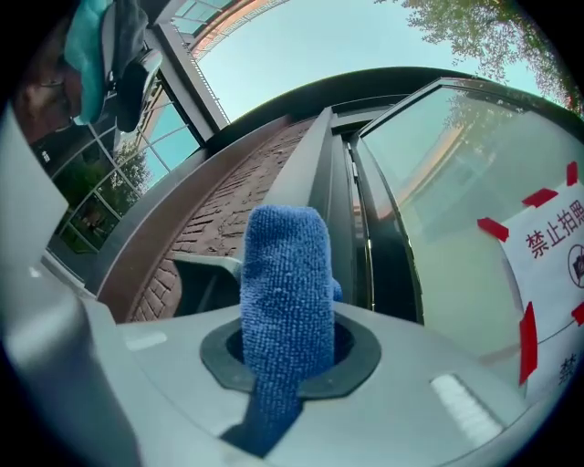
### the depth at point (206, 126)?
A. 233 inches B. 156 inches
B.

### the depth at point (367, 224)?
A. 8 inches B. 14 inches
B.

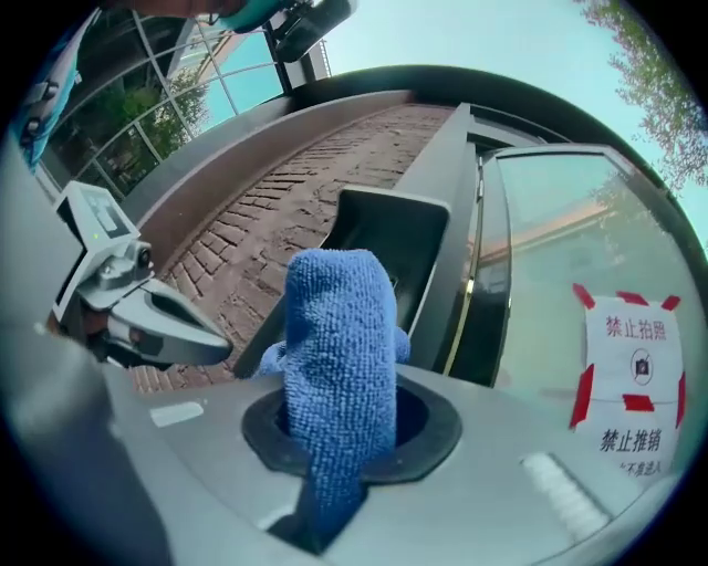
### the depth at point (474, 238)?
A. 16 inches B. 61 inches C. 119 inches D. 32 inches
A.

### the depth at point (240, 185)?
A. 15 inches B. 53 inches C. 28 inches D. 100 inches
C.

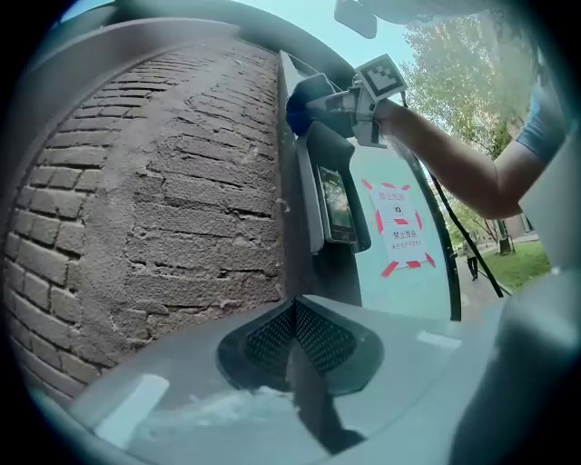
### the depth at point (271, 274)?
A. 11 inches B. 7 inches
A.

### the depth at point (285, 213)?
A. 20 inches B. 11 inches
B.

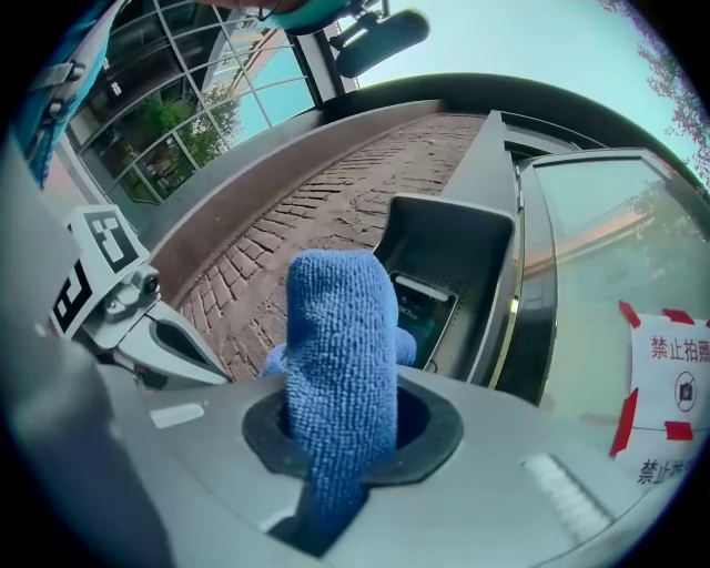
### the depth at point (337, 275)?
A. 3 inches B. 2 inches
A.

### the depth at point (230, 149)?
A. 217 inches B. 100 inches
B.

